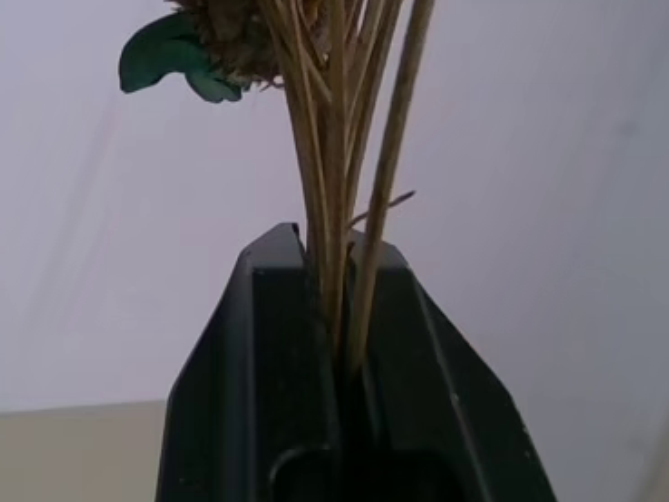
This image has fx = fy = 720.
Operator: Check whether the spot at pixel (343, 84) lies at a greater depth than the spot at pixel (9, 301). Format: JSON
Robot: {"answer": false}
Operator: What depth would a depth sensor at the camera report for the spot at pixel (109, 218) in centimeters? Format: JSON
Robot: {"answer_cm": 61.8}
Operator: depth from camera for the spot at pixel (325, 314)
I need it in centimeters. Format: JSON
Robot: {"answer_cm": 7.4}
